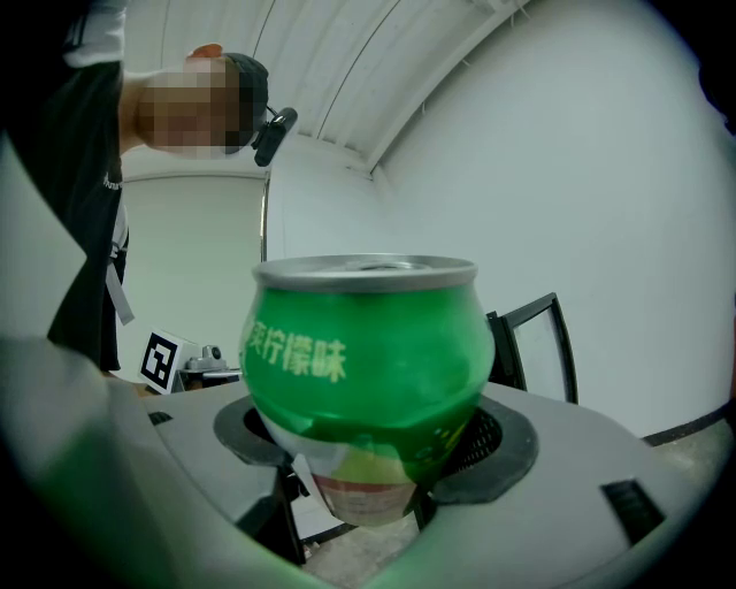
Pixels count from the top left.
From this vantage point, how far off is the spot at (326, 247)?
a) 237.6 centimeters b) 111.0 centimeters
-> b) 111.0 centimeters
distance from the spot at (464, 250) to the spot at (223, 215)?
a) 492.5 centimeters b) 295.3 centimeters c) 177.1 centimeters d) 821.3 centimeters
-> c) 177.1 centimeters
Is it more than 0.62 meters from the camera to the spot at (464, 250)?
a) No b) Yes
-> b) Yes
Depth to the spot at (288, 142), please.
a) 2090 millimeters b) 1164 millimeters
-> b) 1164 millimeters
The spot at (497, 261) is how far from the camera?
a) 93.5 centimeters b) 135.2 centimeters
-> a) 93.5 centimeters
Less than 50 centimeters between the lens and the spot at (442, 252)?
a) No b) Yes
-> a) No
